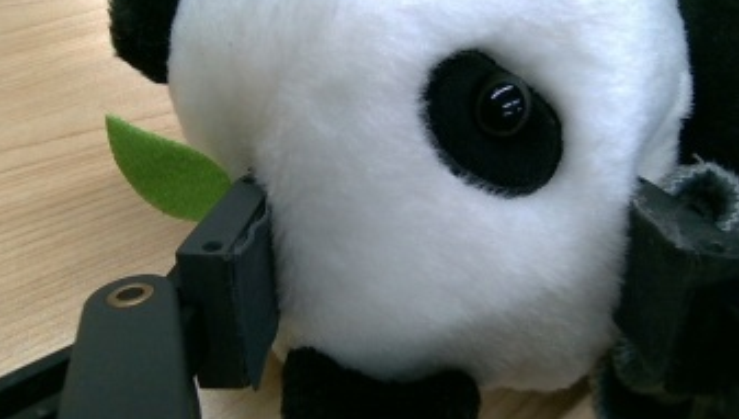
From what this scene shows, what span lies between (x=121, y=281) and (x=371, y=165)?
42 mm

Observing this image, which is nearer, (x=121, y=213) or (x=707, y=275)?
(x=707, y=275)

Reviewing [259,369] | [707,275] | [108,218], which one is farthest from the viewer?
[108,218]

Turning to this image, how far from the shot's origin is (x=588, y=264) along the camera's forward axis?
7.3 cm

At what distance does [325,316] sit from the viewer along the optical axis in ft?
0.273

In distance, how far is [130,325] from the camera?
0.207ft

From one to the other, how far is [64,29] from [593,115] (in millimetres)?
198

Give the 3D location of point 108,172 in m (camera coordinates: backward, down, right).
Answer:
(-0.158, -0.012, -0.085)

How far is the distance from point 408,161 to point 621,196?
0.034m

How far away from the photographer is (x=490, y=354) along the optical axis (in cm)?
7.8

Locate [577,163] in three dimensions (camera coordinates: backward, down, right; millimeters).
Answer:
(-76, -7, 34)

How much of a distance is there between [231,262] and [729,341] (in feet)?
0.224

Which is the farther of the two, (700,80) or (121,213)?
(121,213)

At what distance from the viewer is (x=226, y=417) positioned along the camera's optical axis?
0.128 m

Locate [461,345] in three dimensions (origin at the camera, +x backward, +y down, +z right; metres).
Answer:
(-0.077, 0.022, 0.015)

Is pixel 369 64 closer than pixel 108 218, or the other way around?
pixel 369 64

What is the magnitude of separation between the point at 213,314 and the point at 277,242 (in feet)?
0.059

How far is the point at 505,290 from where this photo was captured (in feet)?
0.254

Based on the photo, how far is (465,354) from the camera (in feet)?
0.257

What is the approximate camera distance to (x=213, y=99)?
0.098 metres

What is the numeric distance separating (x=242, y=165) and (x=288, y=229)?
21mm

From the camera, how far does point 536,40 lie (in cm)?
7.7

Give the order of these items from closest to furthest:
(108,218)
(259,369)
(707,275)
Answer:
(707,275) → (259,369) → (108,218)
